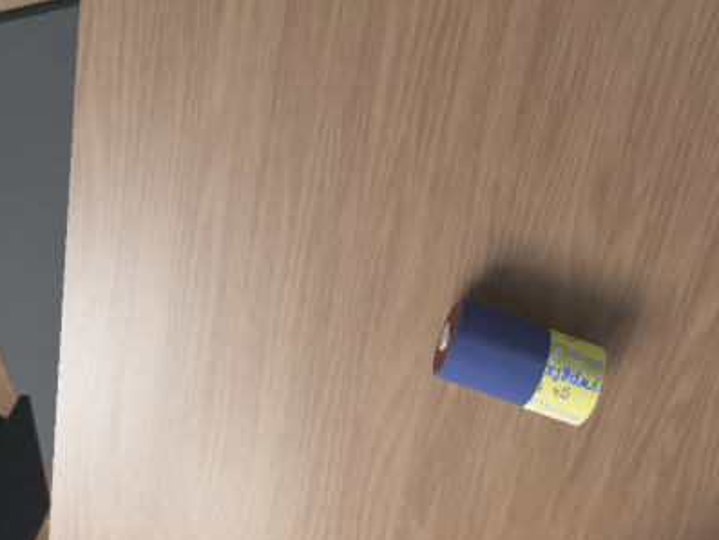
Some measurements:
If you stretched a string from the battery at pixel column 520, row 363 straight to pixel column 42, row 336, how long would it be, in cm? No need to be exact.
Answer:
20
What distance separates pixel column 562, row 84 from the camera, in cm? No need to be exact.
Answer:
38
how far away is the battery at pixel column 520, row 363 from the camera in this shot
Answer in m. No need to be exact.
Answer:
0.39
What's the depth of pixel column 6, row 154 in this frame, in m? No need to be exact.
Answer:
0.41
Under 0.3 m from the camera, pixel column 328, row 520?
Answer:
no
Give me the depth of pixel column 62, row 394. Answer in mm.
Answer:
448
